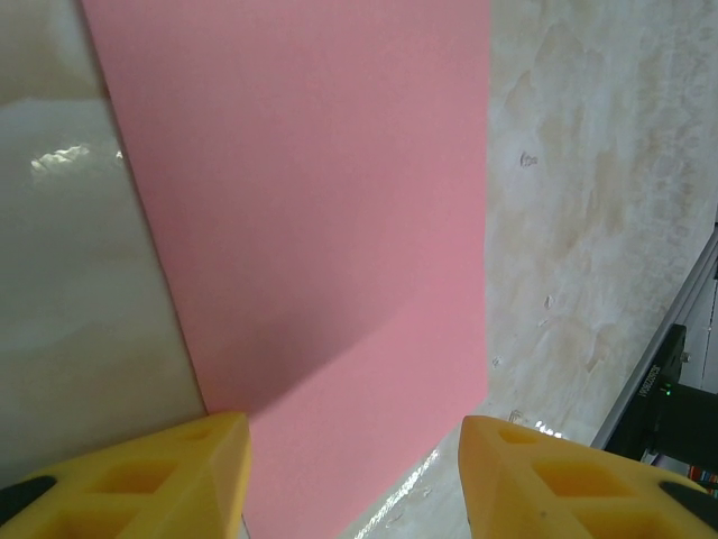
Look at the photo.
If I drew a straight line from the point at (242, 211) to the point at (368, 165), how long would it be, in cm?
3.6 cm
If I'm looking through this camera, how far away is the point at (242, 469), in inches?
3.5 in
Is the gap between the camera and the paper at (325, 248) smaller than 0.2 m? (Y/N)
Y
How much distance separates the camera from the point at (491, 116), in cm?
14.3 cm
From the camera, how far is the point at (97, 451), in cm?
7.3 cm
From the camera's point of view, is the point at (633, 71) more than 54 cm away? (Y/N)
N
